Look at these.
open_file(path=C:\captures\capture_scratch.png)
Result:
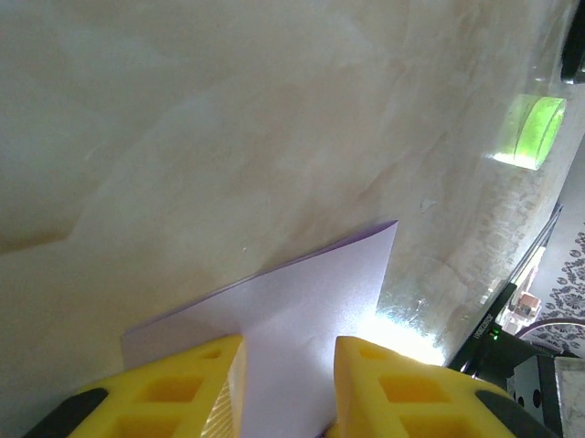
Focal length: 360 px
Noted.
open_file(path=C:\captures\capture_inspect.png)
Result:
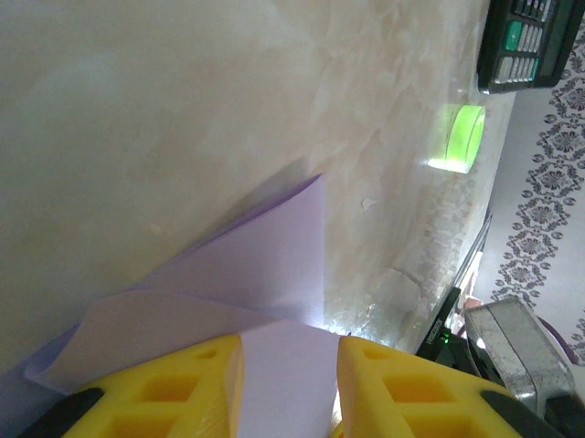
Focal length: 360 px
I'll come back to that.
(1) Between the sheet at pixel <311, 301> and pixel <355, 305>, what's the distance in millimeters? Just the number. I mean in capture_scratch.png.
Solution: 32
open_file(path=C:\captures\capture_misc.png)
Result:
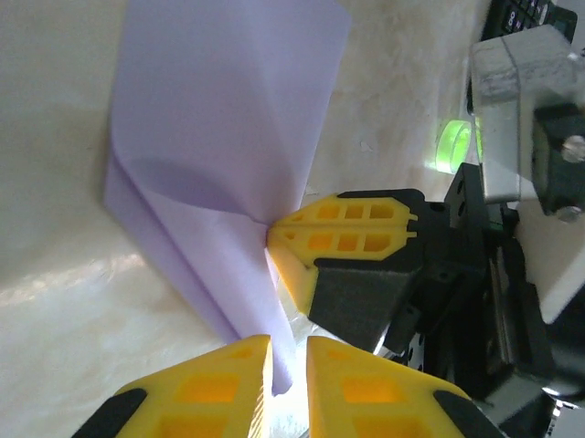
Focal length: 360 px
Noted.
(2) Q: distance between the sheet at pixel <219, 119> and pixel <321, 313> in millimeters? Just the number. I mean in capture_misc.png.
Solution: 88
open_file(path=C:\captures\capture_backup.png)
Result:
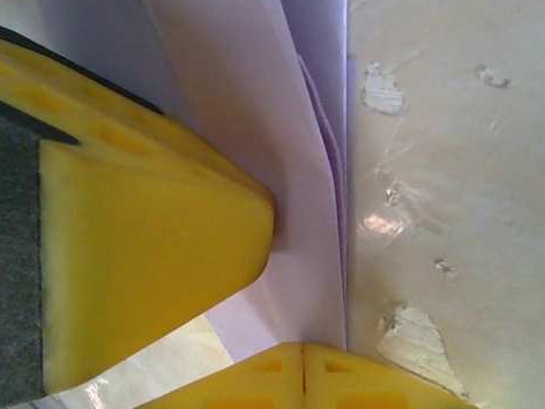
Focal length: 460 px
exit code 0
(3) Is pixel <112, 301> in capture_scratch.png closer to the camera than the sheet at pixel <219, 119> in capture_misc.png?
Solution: yes
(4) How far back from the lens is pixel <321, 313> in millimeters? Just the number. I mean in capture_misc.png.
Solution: 151
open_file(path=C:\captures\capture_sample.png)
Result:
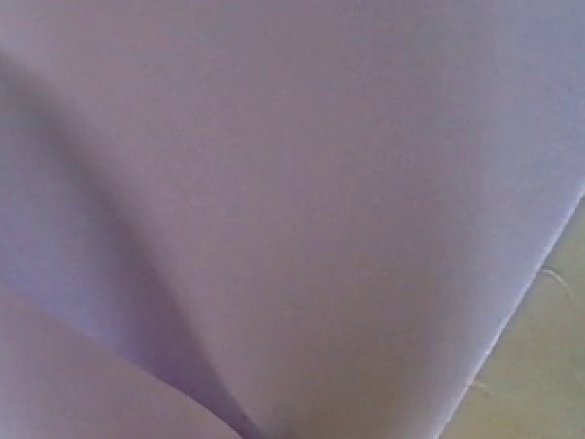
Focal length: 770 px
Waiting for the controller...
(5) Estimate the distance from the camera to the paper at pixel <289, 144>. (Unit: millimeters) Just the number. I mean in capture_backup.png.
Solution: 81
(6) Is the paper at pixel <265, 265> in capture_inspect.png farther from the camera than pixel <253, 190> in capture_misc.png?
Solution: no
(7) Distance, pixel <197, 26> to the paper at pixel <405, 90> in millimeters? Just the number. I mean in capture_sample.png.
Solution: 24
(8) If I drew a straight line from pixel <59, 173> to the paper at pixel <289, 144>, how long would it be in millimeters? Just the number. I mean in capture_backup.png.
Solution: 39
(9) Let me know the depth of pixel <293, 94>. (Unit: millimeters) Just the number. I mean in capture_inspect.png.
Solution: 92
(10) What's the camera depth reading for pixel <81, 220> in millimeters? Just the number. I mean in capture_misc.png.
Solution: 105
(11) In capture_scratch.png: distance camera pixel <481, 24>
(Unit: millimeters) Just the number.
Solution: 128
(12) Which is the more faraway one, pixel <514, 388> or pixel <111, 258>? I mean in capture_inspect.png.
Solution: pixel <514, 388>
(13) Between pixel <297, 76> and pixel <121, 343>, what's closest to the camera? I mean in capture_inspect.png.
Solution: pixel <121, 343>
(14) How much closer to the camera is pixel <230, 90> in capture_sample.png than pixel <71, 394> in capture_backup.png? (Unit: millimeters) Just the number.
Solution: 112
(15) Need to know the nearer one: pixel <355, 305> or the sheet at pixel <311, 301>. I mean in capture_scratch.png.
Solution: sheet at pixel <311, 301>
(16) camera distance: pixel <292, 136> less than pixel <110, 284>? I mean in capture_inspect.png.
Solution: no
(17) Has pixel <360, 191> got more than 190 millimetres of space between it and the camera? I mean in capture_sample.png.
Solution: no
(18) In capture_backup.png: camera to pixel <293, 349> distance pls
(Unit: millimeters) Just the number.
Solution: 86
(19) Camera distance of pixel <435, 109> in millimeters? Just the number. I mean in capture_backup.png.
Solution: 63
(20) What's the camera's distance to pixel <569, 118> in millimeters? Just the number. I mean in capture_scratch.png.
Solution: 329
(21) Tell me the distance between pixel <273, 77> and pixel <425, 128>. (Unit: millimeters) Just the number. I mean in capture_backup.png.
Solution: 29
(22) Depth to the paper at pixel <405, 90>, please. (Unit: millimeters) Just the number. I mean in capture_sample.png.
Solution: 78
